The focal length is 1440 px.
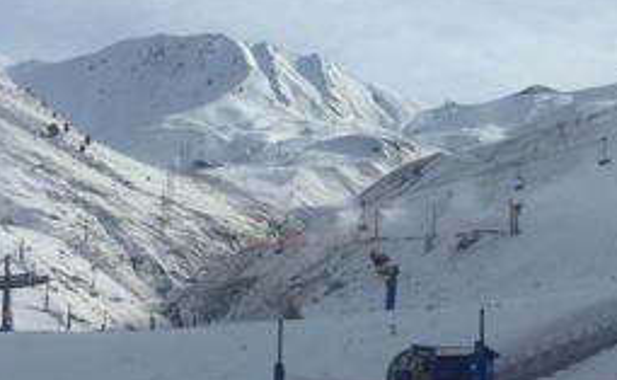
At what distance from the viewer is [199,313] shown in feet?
255

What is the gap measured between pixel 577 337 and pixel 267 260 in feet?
148

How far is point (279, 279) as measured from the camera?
71900 millimetres

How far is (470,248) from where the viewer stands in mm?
61352

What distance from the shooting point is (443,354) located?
107 feet

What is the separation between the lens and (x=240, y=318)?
6786cm

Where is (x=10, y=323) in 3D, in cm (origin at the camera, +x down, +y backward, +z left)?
(591, -6336, 1321)

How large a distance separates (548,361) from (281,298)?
34.5m

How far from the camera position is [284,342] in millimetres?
41501

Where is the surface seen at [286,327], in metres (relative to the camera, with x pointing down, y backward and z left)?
(4.15, -43.25, 0.66)

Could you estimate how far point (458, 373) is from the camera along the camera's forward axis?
31.5m

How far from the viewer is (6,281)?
65.4 m

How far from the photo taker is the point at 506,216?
67.0 meters

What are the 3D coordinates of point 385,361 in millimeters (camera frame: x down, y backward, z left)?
(4541, -38053, -2042)

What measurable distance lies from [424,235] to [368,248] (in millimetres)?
2723
